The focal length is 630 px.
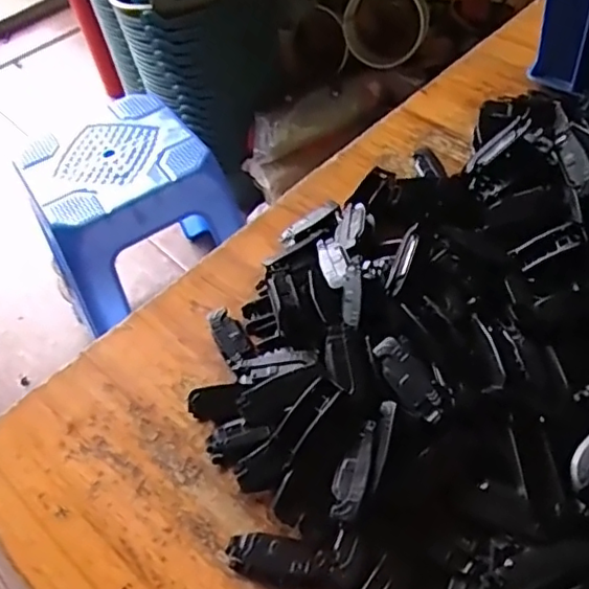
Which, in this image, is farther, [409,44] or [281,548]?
[409,44]

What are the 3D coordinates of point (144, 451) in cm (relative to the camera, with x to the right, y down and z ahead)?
(-8.2, 8.6, 35.4)

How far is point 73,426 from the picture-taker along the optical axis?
14.45 inches

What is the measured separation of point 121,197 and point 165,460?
27.57 inches

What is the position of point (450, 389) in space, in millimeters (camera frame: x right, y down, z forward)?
(78, 47, 315)

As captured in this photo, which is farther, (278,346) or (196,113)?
(196,113)

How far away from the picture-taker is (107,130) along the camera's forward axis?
106.5 centimetres

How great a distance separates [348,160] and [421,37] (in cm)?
99.3

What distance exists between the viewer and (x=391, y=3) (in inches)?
52.97

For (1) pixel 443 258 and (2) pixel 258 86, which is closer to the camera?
(1) pixel 443 258

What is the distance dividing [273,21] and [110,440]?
3.826 ft

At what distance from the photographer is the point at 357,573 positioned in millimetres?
290

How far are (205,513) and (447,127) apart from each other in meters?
0.338

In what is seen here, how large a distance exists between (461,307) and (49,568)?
248 millimetres

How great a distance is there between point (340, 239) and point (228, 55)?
986 millimetres

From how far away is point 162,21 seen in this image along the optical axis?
112.8 centimetres

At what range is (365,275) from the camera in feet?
1.175

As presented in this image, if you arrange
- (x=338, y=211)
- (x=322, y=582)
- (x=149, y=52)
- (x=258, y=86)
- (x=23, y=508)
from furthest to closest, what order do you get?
(x=258, y=86) → (x=149, y=52) → (x=338, y=211) → (x=23, y=508) → (x=322, y=582)

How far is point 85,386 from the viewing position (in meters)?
0.380

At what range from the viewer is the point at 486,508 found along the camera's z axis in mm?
288

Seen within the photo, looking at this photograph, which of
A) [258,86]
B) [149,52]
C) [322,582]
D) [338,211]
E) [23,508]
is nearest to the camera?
[322,582]

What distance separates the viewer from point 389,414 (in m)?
0.307

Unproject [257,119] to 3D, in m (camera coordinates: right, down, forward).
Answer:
(-0.076, -0.363, 1.305)
